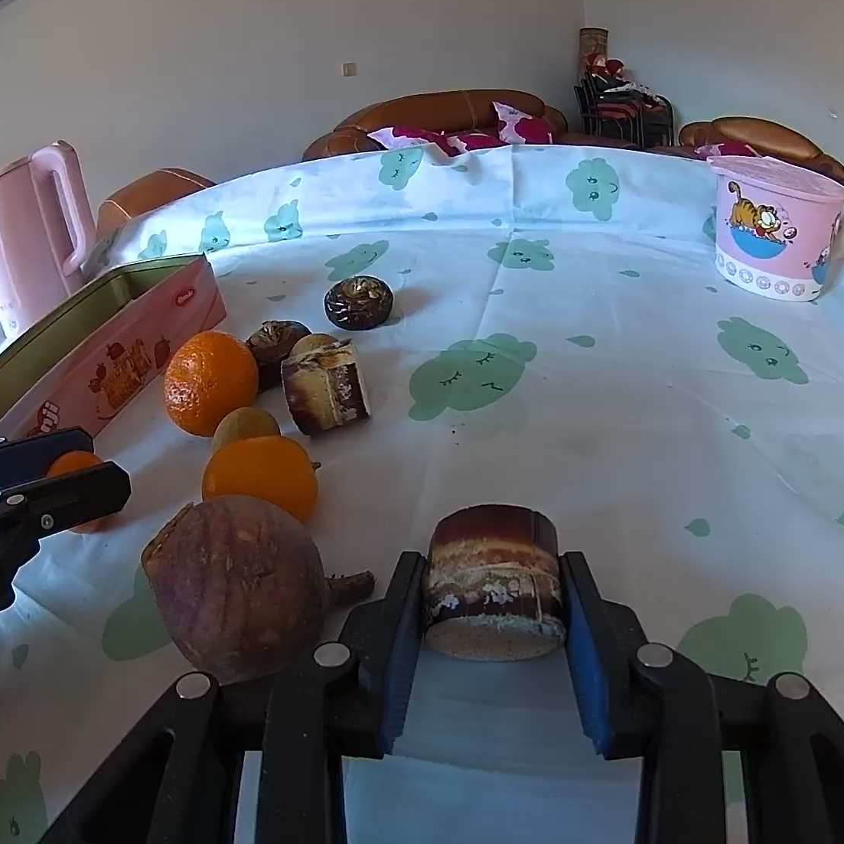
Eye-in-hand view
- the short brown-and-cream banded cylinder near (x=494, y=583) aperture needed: 3 centimeters
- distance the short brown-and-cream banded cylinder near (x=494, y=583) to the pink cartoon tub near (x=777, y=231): 28 centimeters
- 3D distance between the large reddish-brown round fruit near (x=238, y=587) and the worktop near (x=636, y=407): 16 centimeters
